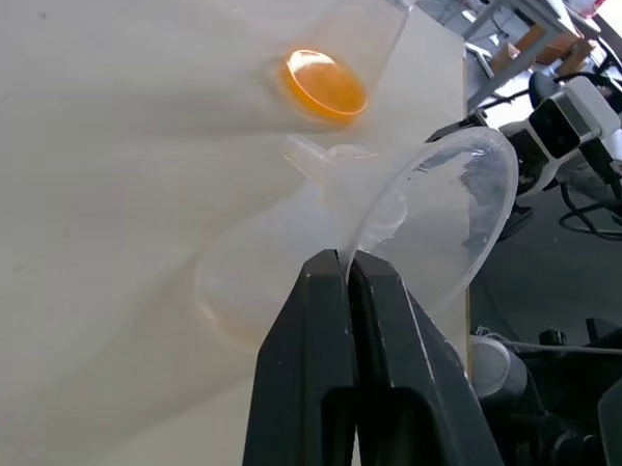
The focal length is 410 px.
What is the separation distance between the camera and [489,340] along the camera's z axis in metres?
0.478

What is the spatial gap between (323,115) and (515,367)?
356 mm

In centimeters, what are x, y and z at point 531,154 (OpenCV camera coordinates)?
(18.2, -6.5, 33.9)

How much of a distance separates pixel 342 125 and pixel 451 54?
309 mm

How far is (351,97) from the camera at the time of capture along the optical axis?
421 mm

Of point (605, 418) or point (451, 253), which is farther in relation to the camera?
point (605, 418)

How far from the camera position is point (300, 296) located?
0.239 ft

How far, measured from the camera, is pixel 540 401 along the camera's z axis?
1.462 feet

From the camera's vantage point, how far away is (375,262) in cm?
8.6

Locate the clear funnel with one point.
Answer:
(437,210)

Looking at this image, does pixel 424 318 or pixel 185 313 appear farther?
pixel 185 313

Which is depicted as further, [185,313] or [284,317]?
[185,313]

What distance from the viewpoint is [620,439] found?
1.070 ft

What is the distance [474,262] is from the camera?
0.506 ft

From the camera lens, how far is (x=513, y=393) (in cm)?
45.8

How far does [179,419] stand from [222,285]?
80mm

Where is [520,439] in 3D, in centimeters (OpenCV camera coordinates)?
(21.4, 21.1, 41.4)

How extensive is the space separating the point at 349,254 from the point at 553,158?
31.1 cm
